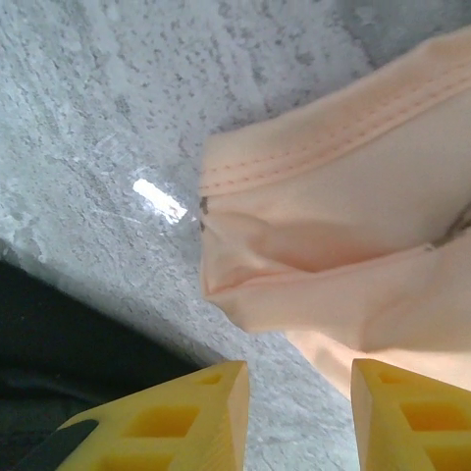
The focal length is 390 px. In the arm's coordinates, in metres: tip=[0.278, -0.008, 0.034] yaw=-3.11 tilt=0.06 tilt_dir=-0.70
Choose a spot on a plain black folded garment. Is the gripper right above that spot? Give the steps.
Plain black folded garment: pixel (42, 353)
Going straight down, the gripper lands at: (299, 344)
Gap right in the image: about -0.068 m
Gap up in the image: about 0.001 m
Image right, in the arm's axes = (cos(yaw), sin(yaw)) = (cos(-3.11), sin(-3.11)) = (-1.000, -0.032)
Image up, in the arm's axes = (-sin(yaw), cos(yaw)) = (0.032, -1.000)
Move = gap right * image right + gap up * image up = -0.068 * (-1.000, -0.032) + 0.001 * (0.032, -1.000) = (0.068, 0.001) m
New position = tip + move = (0.278, -0.008) + (0.068, 0.001) = (0.346, -0.007) m
Distance to move = sqrt(0.068^2 + 0.001^2) = 0.068 m
Lined up (within 0.02 m)? 0.068 >= 0.02, so no
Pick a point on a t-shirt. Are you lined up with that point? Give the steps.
T-shirt: pixel (367, 226)
Going straight down, the gripper lands at: (299, 344)
Gap right in the image: about 0.016 m
Gap up in the image: about 0.035 m
Image right, in the arm's axes = (cos(yaw), sin(yaw)) = (cos(-3.11), sin(-3.11)) = (-1.000, -0.032)
Image up, in the arm's axes = (-sin(yaw), cos(yaw)) = (0.032, -1.000)
Move = gap right * image right + gap up * image up = 0.016 * (-1.000, -0.032) + 0.035 * (0.032, -1.000) = (-0.015, -0.036) m
New position = tip + move = (0.278, -0.008) + (-0.015, -0.036) = (0.263, -0.044) m
Distance to move = sqrt((-0.015)^2 + (-0.036)^2) = 0.039 m
Lined up (within 0.02 m)? 0.039 >= 0.02, so no
